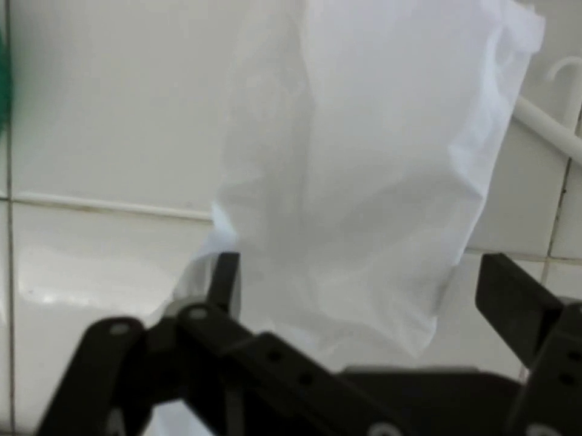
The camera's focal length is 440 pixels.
Input: Give me the range from the camera to pixel (49, 227). (in centimeters)
Output: 18.4 centimeters
Input: Please report the distance between the lens and pixel (310, 25). (in centimeters)
Output: 16.5 centimeters
Input: Pixel (413, 113) is how far from pixel (558, 51)? (in centimeters)
Output: 5.8 centimeters
Input: Pixel (558, 51) — depth? (in centimeters)
Output: 16.7 centimeters
Input: What distance is pixel (155, 149) from the camera at? (in centimeters)
Output: 17.7 centimeters
Input: How far from the camera would you say pixel (413, 113) is? (in centimeters)
Output: 16.5 centimeters
